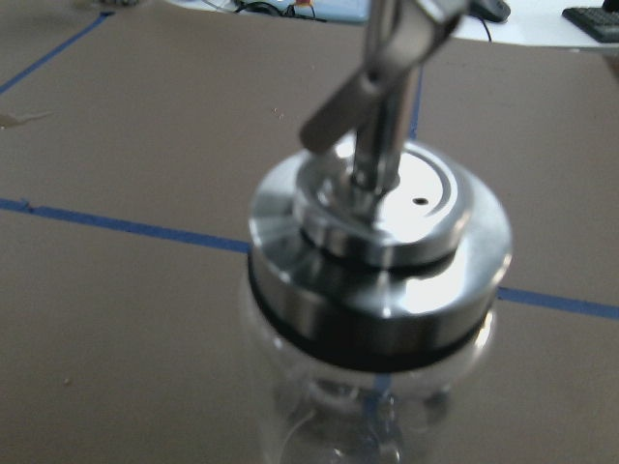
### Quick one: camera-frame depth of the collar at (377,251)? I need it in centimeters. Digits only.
14

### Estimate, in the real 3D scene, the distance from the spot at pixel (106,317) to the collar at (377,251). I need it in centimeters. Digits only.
19

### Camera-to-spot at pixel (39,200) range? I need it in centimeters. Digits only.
33

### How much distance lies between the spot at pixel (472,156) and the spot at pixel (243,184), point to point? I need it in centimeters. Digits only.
20

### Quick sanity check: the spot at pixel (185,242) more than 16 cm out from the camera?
yes

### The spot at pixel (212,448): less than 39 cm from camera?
yes

